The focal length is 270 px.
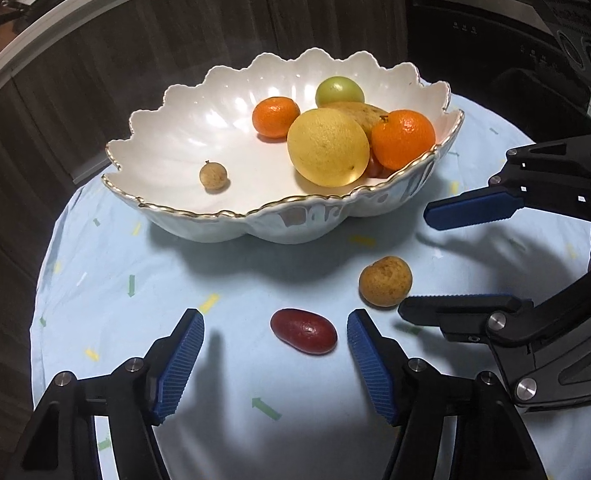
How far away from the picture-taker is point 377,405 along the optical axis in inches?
2.89

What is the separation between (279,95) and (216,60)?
32.9 centimetres

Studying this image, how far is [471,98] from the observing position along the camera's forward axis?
1.680 feet

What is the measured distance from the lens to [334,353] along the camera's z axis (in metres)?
0.120

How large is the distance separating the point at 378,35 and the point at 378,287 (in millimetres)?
778

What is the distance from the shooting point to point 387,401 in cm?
6.6

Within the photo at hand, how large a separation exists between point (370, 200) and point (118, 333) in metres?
0.166

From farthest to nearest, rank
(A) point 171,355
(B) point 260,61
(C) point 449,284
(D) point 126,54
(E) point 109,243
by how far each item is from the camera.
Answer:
(D) point 126,54 > (B) point 260,61 > (E) point 109,243 > (C) point 449,284 > (A) point 171,355

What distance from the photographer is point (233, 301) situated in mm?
144

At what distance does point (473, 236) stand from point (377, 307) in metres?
0.089

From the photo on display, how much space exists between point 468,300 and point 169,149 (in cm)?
25.6

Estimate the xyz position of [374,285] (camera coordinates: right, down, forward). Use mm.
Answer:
(39, 22, 124)

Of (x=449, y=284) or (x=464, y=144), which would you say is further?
(x=464, y=144)

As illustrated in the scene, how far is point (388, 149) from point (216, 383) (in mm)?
170

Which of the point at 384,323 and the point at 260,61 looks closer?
the point at 384,323

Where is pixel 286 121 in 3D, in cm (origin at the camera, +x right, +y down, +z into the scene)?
(-0.7, -10.7, 22.2)

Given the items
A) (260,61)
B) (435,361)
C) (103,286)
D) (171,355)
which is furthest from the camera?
(260,61)

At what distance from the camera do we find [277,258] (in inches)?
6.28

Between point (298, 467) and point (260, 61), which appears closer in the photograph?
point (298, 467)

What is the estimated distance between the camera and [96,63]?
33.3 cm

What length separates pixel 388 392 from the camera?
0.218 ft

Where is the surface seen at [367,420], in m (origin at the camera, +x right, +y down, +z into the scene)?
(0.034, 0.081, 0.096)

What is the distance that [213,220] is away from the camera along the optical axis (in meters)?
0.110
